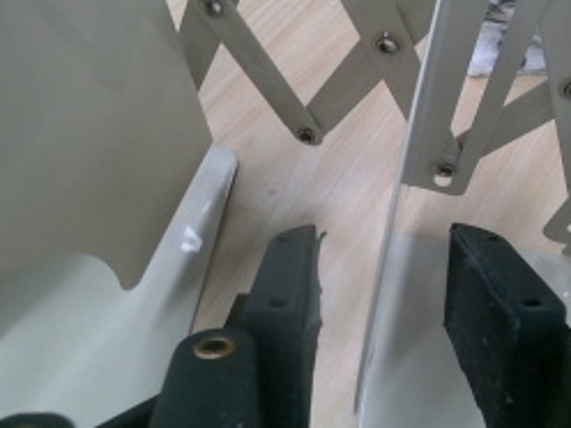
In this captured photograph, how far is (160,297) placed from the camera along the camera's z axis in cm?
21.7

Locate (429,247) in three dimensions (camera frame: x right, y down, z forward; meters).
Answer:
(0.064, 0.015, 0.217)

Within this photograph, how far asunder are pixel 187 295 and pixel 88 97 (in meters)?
0.097

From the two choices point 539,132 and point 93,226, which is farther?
point 539,132

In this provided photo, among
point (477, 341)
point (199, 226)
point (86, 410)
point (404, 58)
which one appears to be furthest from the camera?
point (199, 226)

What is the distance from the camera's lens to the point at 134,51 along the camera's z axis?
160 millimetres

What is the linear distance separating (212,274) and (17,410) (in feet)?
0.293

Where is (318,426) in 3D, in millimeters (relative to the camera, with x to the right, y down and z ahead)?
(13, 81, 187)

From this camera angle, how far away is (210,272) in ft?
0.723

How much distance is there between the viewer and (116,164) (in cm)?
16.5

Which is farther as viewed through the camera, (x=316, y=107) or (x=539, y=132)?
(x=539, y=132)

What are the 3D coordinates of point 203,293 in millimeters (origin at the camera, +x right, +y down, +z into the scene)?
(-34, 34, 216)

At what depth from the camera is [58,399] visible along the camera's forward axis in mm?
200

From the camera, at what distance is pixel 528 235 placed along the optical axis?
215 mm

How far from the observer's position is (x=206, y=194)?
23.9cm

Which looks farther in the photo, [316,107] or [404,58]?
[316,107]

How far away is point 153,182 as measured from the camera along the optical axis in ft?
0.619

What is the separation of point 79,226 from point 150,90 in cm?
5.0

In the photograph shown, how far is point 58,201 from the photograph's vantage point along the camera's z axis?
0.480ft

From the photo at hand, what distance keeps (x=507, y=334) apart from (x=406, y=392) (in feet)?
0.419

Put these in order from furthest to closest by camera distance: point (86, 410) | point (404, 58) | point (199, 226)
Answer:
point (199, 226) > point (86, 410) > point (404, 58)
